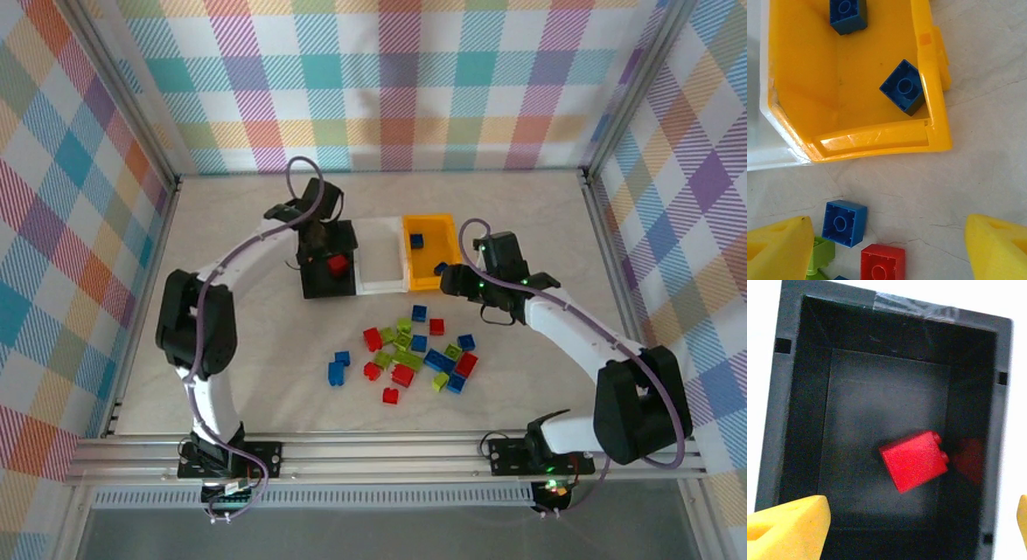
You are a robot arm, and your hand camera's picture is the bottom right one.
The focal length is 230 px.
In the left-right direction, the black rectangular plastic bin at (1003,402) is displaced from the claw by 1.8 inches to the right.
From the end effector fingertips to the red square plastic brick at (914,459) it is 2.7 inches.
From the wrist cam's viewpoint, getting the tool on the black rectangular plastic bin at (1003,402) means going up.
